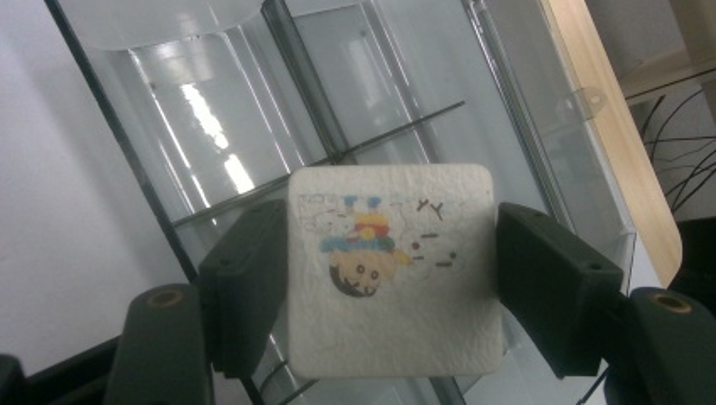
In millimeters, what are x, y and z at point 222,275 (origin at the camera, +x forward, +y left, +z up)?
(64, 24, -13)

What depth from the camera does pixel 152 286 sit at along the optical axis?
0.376 feet

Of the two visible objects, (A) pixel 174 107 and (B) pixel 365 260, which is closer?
(B) pixel 365 260

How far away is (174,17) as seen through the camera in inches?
4.39

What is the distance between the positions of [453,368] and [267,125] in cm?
10.0

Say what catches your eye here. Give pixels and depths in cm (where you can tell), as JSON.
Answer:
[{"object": "clear plastic box", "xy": [254, 127]}, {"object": "white square coaster", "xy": [392, 270], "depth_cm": 8.7}]

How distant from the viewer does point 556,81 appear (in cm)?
22.1

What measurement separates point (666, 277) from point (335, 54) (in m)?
0.312

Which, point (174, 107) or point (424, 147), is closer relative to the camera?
point (174, 107)

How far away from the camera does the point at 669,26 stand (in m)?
1.478

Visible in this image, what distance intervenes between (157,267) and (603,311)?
11.9cm

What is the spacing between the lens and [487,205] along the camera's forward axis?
0.089 m

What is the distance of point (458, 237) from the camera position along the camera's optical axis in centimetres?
8.8

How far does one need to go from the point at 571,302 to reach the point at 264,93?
4.55 inches

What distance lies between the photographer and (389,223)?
88 mm

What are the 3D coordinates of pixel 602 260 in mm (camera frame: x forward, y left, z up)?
(68, -46, -11)

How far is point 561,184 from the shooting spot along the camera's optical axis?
0.214 meters
